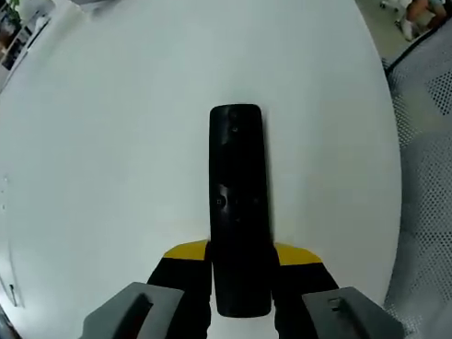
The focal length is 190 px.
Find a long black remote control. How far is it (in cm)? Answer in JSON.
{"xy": [241, 247], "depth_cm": 10.1}
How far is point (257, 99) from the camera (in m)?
0.157
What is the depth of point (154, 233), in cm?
12.9
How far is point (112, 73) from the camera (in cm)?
17.6
